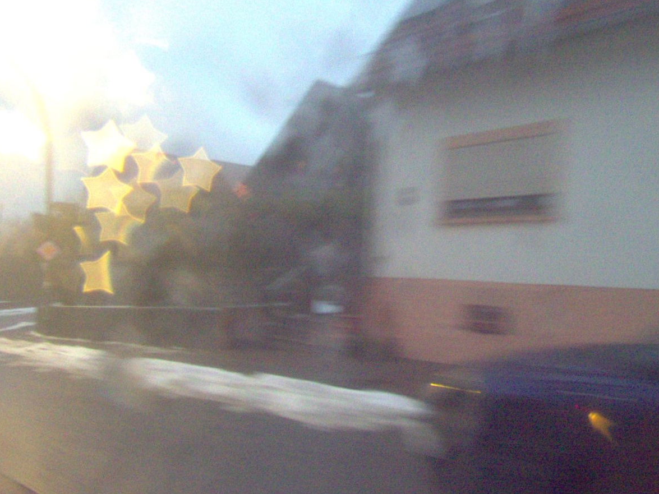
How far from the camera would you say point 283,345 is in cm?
1104

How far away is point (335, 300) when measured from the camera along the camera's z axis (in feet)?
44.6

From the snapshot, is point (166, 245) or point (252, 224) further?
point (252, 224)

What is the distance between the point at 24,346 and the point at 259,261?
605cm

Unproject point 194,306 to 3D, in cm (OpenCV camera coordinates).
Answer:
(-337, 146, 1429)

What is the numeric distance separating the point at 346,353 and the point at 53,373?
5.35 metres

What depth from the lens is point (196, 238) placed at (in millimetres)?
12032

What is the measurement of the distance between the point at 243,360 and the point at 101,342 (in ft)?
19.9

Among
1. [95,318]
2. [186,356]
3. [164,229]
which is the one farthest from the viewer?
[95,318]

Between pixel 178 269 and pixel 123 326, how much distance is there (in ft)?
8.23

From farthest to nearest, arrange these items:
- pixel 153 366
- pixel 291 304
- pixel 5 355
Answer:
pixel 5 355 > pixel 291 304 > pixel 153 366

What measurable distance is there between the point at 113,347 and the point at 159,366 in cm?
449

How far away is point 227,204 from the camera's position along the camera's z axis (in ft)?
41.0

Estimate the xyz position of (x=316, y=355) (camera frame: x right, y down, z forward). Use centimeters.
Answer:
(-22, 192, 1013)

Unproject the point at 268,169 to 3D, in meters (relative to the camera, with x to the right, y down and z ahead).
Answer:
(-2.76, -3.48, 26.53)

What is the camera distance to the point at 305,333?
10.9 m

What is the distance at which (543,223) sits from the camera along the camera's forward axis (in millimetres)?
7818

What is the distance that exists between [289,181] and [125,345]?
14.0 meters

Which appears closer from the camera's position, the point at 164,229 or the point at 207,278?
the point at 164,229

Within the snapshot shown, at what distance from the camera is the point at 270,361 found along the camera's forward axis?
9921mm

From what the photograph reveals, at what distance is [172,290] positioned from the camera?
1504 cm

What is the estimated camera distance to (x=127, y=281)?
46.4 ft

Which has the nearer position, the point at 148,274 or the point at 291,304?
the point at 291,304
